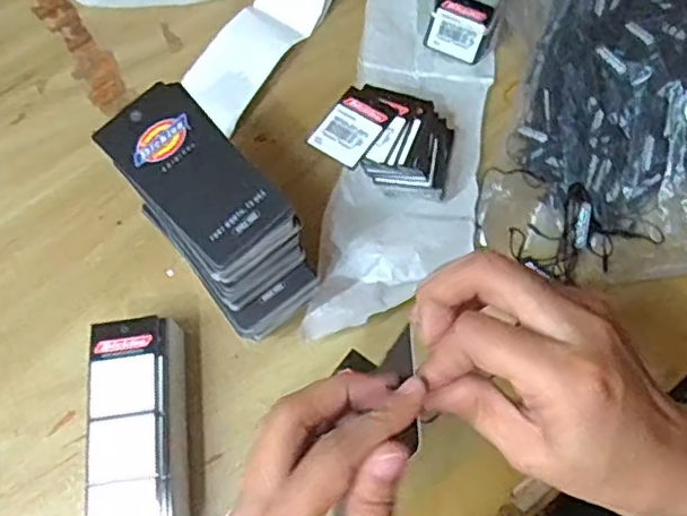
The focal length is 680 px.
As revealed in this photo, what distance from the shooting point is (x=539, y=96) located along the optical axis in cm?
43.7

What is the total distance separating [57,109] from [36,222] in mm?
87

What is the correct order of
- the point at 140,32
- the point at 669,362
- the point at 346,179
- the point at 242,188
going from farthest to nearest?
the point at 140,32
the point at 346,179
the point at 669,362
the point at 242,188

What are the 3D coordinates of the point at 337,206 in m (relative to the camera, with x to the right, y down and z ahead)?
(-0.004, -0.033, 0.442)

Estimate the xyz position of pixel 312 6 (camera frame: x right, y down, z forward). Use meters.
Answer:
(-0.022, -0.181, 0.494)

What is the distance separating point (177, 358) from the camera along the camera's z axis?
16.31 inches

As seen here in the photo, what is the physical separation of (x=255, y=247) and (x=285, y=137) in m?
0.14

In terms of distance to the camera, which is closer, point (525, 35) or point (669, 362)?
point (669, 362)

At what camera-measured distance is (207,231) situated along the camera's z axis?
0.35 metres

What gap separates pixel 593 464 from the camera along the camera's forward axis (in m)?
0.22

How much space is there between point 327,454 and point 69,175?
33.3 cm

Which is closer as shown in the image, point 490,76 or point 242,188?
point 242,188

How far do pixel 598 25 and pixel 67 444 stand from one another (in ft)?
1.37

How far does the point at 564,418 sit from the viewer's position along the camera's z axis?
8.42 inches

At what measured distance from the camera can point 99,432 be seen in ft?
1.22

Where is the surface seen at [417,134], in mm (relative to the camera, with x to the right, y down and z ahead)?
(46, -76, 420)

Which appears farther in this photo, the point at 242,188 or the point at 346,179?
the point at 346,179

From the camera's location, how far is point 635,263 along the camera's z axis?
0.41 meters

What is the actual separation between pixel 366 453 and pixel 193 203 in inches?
7.35

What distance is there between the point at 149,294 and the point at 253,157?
11.1 centimetres

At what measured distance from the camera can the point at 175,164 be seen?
368mm

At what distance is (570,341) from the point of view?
0.22 metres

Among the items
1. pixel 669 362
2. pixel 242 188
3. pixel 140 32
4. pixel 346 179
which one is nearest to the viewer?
pixel 242 188
